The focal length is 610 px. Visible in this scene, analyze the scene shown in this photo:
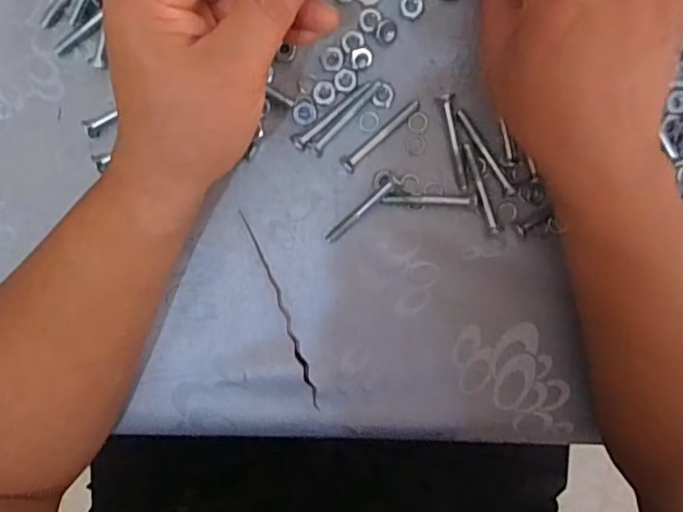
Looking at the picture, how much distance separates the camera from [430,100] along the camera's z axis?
352 mm

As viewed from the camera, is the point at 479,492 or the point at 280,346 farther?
the point at 479,492

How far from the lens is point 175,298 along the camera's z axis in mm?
364

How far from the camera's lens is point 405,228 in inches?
14.20

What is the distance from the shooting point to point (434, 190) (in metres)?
0.358

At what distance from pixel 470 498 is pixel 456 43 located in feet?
1.355

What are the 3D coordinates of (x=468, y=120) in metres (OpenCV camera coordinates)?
(0.073, -0.078, 0.351)

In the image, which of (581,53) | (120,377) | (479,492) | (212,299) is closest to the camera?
(581,53)

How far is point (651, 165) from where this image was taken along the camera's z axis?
0.298 meters

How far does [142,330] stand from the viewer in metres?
0.325

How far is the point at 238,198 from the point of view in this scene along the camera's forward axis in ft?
1.174

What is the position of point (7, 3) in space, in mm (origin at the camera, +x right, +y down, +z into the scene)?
(-190, -144, 344)

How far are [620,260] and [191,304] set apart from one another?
238 millimetres

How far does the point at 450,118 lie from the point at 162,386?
9.25 inches

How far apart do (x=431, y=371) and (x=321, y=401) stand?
0.070 m

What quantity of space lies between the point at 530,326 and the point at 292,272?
148 millimetres

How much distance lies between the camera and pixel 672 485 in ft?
1.056

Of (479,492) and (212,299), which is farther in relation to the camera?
(479,492)

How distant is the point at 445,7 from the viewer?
0.347 m

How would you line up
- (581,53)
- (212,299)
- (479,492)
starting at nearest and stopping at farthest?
(581,53) → (212,299) → (479,492)

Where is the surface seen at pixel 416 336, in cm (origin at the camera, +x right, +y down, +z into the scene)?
(4.5, 4.9, 36.9)

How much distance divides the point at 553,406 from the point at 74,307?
11.03 inches
